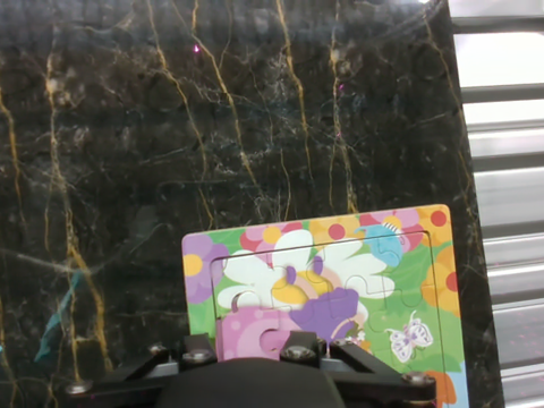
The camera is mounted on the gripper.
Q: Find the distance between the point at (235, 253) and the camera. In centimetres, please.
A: Its depth is about 26.6 cm.
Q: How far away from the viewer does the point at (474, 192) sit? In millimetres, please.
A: Maybe 296 mm.
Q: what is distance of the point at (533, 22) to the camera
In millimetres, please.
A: It's about 305 mm away.
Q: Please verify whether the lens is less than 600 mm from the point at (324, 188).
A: Yep.
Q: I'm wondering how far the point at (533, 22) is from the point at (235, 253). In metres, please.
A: Approximately 0.221 m.
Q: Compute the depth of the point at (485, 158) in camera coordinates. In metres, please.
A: I'd estimate 0.300 m.
